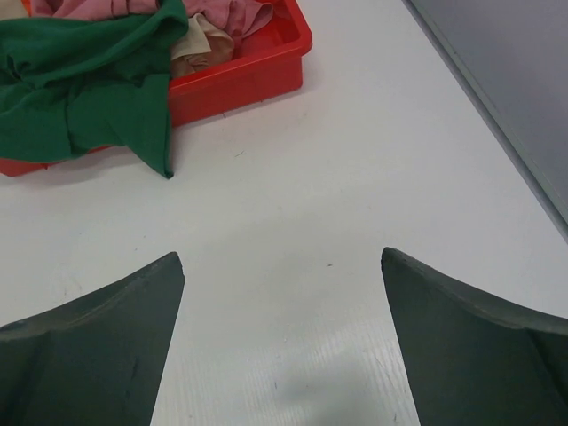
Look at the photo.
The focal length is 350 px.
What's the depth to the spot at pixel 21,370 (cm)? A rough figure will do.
6 centimetres.
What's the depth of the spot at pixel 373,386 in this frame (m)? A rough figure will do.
0.29 metres.
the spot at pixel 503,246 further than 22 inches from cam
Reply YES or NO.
NO.
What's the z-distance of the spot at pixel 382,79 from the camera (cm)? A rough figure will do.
44 centimetres.
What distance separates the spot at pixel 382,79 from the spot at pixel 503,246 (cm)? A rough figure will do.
25 centimetres.
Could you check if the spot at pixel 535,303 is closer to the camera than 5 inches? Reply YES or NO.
NO.
